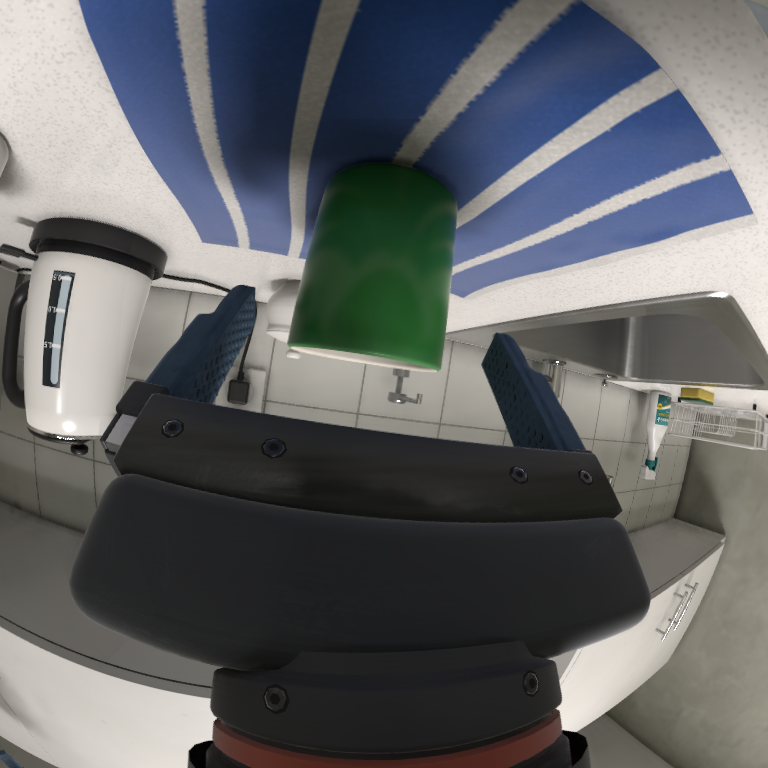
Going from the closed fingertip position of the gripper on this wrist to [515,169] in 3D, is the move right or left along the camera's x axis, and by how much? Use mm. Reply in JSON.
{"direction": "right", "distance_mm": 64}

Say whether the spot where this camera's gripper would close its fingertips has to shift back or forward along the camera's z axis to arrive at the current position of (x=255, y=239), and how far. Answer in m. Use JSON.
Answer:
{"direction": "forward", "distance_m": 0.112}

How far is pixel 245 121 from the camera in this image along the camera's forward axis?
4.35 inches

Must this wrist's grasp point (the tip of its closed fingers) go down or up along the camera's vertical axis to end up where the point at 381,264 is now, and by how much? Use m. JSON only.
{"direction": "up", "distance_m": 0.024}

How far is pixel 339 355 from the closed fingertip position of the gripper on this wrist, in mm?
61

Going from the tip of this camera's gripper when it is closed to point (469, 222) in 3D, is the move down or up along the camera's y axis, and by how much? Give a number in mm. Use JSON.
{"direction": "up", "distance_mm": 73}

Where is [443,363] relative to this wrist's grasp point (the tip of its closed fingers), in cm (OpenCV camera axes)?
(12.1, -1.5, 51.2)

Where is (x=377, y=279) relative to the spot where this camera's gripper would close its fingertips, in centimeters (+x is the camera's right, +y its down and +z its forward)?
(0.1, -1.7, -1.5)

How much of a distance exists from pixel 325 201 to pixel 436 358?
0.317 feet

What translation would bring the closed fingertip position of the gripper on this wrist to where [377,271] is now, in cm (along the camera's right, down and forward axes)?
(0.1, -2.1, -1.5)

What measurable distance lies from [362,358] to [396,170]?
4.46 inches

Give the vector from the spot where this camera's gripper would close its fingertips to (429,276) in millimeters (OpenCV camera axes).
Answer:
(24, -22, -7)

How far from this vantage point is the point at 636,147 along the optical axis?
8.2 centimetres

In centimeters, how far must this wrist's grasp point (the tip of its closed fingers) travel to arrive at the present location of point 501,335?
5.9

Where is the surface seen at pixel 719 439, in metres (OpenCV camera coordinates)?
(1.443, 0.239, 0.927)

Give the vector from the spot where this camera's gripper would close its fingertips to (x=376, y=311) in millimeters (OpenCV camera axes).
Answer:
(0, -3, -15)

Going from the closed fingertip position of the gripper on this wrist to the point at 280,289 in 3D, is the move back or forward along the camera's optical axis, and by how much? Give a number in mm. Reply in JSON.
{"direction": "forward", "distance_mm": 233}

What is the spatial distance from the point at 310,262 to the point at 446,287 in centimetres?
6.6

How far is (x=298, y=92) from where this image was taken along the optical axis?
94 millimetres

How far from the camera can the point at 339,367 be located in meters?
0.60
